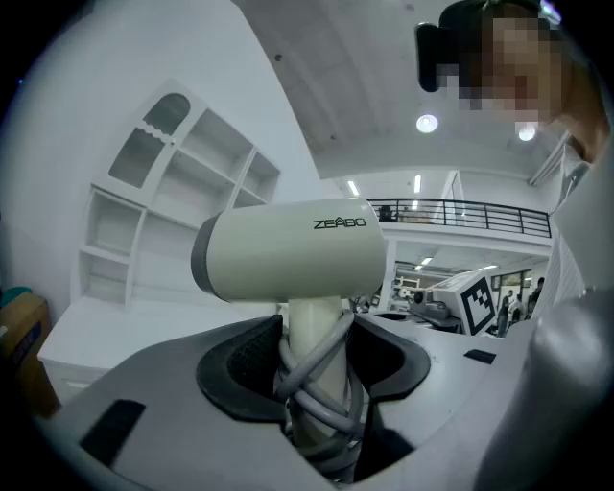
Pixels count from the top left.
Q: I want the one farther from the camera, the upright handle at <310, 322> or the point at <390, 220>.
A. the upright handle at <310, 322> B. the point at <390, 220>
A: B. the point at <390, 220>
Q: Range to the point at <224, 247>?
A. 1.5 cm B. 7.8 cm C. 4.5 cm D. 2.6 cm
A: B. 7.8 cm
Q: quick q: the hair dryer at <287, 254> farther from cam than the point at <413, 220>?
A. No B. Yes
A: A. No
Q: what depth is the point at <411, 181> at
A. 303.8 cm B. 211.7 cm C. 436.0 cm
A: C. 436.0 cm
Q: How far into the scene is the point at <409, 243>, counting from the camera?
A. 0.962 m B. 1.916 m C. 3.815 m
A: C. 3.815 m
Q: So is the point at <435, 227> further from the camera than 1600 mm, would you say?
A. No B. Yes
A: B. Yes
